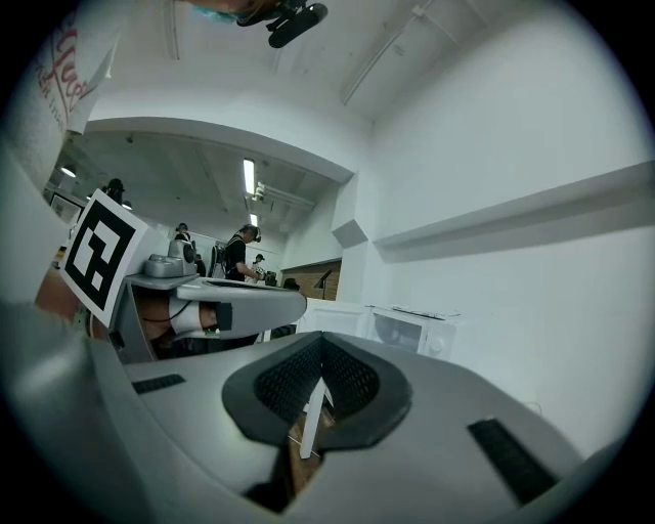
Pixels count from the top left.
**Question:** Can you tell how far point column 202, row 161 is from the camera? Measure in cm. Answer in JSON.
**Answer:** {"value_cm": 289.4}

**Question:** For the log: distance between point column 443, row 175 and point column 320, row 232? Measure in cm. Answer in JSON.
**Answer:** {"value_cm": 212.9}

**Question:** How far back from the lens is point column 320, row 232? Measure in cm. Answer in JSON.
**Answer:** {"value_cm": 267.6}

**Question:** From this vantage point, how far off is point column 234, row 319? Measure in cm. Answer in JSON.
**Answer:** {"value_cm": 9.3}

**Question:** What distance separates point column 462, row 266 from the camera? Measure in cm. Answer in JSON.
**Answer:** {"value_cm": 67.0}

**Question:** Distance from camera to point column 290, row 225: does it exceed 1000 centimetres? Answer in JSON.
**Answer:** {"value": false}

